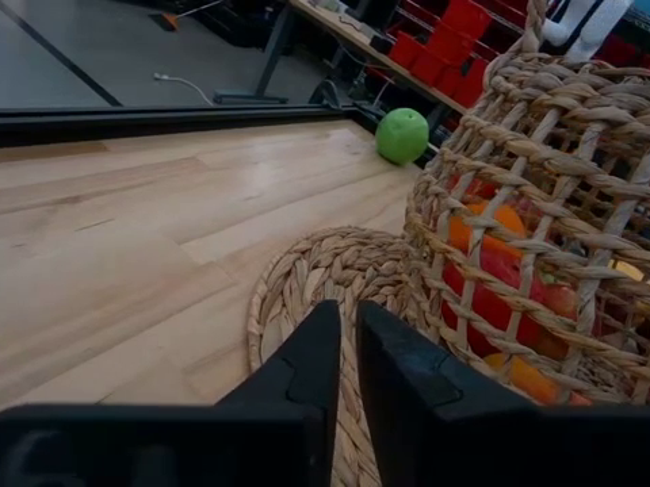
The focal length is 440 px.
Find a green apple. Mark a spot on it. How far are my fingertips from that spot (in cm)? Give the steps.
Where the fingertips would meet: at (354, 323), depth ~ 11.0 cm
Green apple: at (402, 135), depth ~ 66.1 cm
Forward = object depth - fingertip depth = 66.1 - 11.0 = 55.1 cm
Right of the fingertips ~ 12.5 cm
Down from the fingertips ~ -18.7 cm
Total distance = sqrt(forward**2 + right**2 + down**2) = sqrt(55.1**2 + 12.5**2 + (-18.7)**2) = 59.5 cm
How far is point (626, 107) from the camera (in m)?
0.186
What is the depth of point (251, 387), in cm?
6.3
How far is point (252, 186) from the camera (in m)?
0.429
